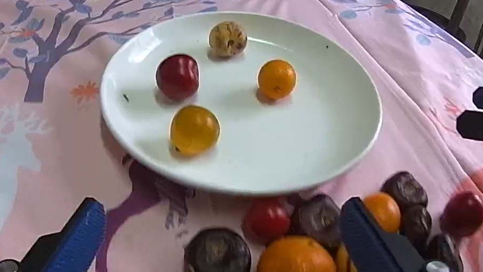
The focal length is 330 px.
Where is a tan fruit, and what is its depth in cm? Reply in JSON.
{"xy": [228, 39], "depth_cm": 34.2}
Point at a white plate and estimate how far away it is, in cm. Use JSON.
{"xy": [333, 63], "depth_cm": 34.4}
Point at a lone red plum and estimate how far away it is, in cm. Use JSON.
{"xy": [463, 213], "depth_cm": 19.5}
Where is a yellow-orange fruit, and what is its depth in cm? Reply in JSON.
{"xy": [195, 131], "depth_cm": 24.3}
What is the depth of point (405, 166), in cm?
26.5
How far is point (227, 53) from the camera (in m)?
0.351
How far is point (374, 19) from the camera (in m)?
0.484
